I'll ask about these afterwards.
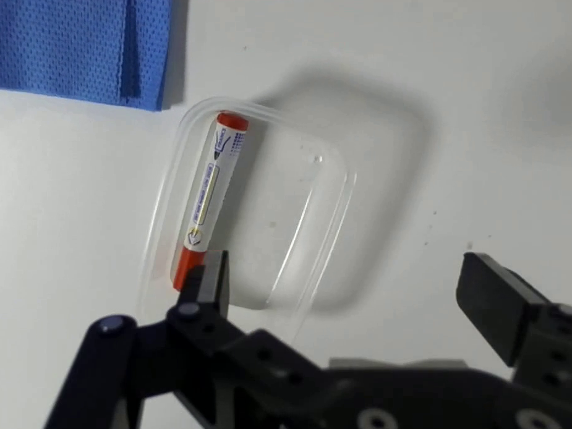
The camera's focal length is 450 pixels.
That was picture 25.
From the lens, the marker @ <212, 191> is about 322 millimeters away.
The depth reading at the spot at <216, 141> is 310 millimeters.
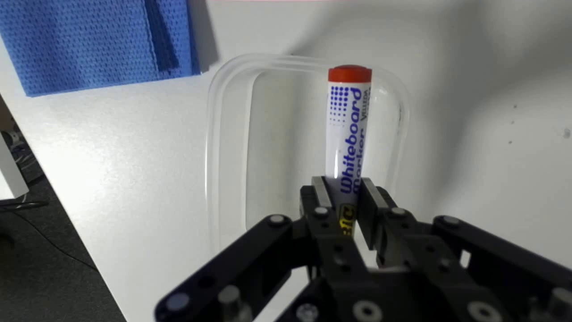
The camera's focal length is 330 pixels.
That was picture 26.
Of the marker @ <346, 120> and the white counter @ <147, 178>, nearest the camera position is the marker.
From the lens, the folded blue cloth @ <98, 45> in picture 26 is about 221 millimeters away.
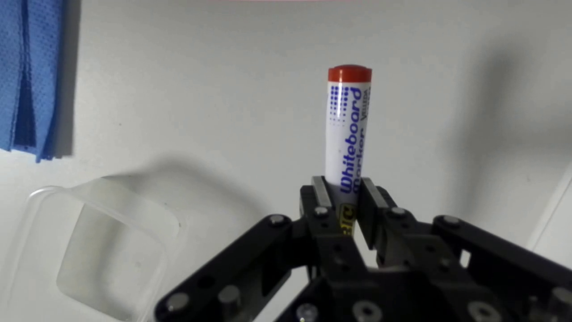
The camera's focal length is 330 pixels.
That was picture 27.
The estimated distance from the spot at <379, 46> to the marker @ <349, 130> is 113 millimeters.
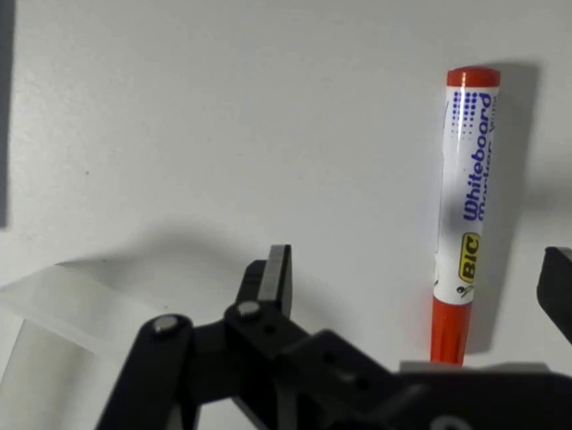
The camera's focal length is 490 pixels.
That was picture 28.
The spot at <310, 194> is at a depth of 224 millimeters.
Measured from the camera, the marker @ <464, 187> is 192 millimeters away.
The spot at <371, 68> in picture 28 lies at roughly 201 millimeters from the camera.
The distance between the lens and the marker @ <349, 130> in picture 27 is 147 millimeters.
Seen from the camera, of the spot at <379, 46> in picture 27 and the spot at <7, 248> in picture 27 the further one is the spot at <7, 248> in picture 27.
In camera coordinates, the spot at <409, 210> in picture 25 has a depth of 341 millimeters.
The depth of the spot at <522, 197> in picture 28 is 207 millimeters.
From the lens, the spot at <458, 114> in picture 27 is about 241 millimeters away.
